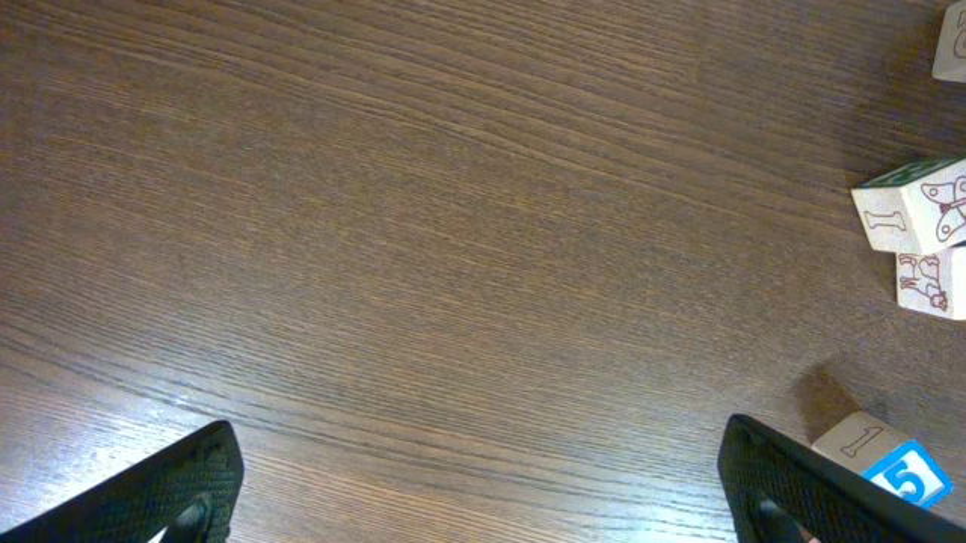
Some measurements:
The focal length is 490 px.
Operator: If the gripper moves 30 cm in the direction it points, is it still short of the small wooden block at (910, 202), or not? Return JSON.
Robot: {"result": false}
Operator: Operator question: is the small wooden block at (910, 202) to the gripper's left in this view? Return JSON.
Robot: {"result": false}
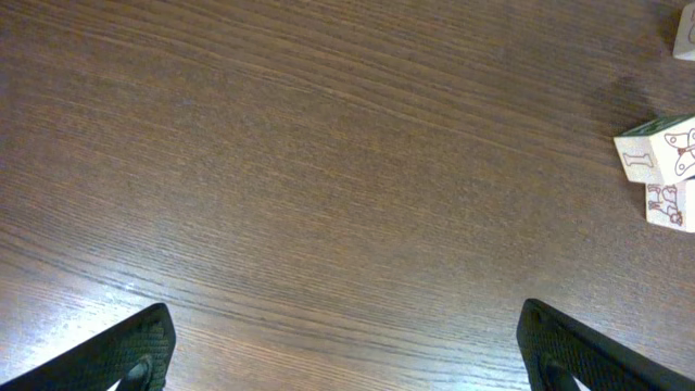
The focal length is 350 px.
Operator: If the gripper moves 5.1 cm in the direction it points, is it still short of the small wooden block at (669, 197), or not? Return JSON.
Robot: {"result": true}
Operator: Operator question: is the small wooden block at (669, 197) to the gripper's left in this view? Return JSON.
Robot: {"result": false}
